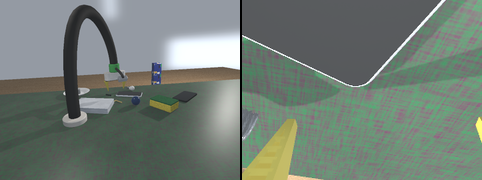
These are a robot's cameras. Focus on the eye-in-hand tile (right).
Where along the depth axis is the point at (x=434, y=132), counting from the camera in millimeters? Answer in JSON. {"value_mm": 161}
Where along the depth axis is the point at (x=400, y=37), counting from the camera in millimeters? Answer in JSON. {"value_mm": 101}
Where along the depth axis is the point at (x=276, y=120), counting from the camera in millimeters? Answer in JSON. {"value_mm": 156}
